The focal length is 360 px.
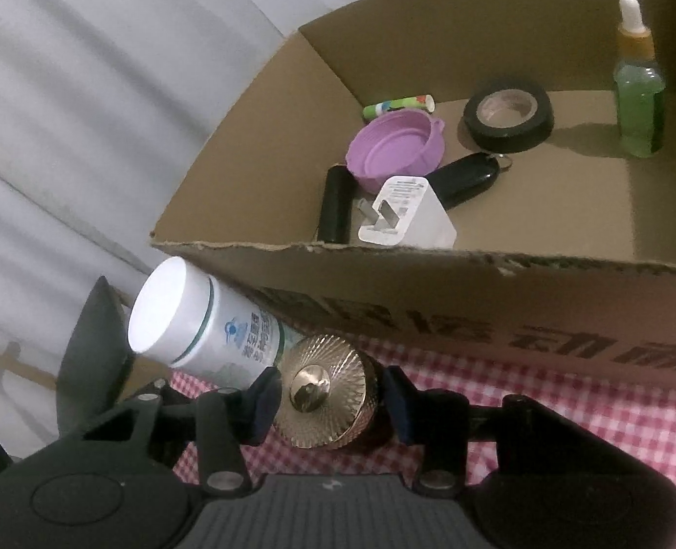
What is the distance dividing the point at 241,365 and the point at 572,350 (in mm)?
142

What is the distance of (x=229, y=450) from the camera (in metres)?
0.066

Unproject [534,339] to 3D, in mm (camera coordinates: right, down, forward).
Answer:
(63, 20, 104)

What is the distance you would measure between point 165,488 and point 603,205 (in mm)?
215

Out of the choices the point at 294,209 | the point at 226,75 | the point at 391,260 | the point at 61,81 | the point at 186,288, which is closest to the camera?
the point at 391,260

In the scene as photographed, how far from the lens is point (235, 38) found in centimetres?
103.5

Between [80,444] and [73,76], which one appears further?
[73,76]

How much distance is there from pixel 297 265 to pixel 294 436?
0.230ft

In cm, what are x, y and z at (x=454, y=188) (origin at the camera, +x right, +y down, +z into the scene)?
(6.9, -5.1, 20.6)

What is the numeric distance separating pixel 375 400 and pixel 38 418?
3.765 ft

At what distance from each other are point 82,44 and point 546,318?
1.229 meters

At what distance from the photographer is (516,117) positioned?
20.8cm

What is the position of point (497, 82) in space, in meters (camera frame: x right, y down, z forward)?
(0.117, -0.142, 0.224)

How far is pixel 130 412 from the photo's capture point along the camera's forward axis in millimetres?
75

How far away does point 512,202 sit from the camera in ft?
0.629

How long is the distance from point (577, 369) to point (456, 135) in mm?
184

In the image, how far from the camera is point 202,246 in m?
0.142

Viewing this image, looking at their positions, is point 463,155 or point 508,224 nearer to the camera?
point 508,224

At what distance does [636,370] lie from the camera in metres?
0.095

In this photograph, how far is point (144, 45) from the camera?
0.849 metres

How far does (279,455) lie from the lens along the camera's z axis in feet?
0.646

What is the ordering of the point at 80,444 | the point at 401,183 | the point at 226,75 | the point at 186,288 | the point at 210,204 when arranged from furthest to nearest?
the point at 226,75 > the point at 210,204 > the point at 401,183 > the point at 186,288 > the point at 80,444

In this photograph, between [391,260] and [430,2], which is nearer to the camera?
[391,260]
